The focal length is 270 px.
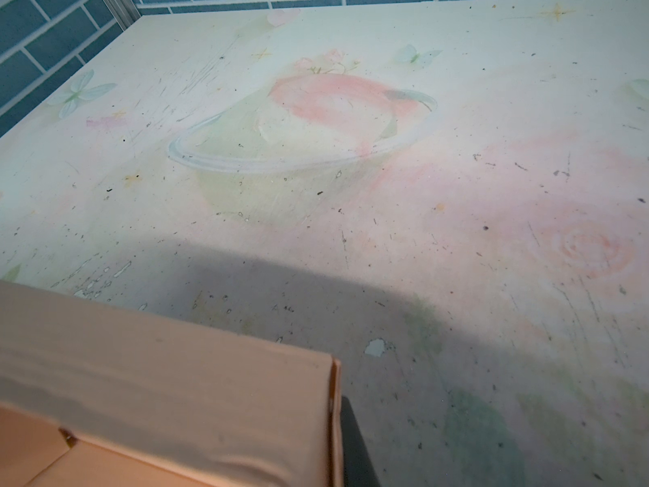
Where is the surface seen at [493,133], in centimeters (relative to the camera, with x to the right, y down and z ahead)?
(14.0, -8.5, 23.2)

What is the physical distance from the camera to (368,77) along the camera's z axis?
303 millimetres

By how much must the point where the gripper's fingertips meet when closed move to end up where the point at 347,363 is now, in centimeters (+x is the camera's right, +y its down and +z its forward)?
(1.5, 1.3, 6.9)

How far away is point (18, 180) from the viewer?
1.084ft

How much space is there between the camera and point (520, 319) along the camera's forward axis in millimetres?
157

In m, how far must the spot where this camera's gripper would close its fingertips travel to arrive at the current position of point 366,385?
0.069

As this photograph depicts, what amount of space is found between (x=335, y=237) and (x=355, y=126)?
118 millimetres

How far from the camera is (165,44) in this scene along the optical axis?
0.451 meters

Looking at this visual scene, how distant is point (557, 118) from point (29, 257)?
48.2 cm

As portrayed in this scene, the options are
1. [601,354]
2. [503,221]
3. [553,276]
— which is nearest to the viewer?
[601,354]

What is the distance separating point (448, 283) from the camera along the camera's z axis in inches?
6.89

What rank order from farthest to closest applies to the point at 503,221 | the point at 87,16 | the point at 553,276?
the point at 87,16
the point at 503,221
the point at 553,276

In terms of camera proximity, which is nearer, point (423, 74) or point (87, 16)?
point (423, 74)

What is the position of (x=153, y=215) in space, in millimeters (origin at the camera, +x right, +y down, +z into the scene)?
(-160, -24, 256)

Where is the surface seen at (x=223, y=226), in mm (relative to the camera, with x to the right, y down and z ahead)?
(-85, -13, 233)

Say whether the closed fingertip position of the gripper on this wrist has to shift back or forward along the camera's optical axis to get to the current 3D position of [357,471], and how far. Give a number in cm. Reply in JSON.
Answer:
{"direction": "back", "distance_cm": 3.0}

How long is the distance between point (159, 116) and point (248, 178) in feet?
0.596

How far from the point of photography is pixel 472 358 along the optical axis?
15.1cm

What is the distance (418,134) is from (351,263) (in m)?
0.133

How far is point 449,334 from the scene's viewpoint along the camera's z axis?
0.524 feet

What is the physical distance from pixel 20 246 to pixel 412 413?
37.8cm

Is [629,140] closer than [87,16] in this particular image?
Yes

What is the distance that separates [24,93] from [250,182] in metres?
0.496

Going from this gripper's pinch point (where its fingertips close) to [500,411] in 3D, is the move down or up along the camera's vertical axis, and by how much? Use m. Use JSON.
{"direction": "down", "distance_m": 0.026}

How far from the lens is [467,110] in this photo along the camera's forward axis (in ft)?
0.823

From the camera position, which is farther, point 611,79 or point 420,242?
point 611,79

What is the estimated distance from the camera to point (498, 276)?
172 millimetres
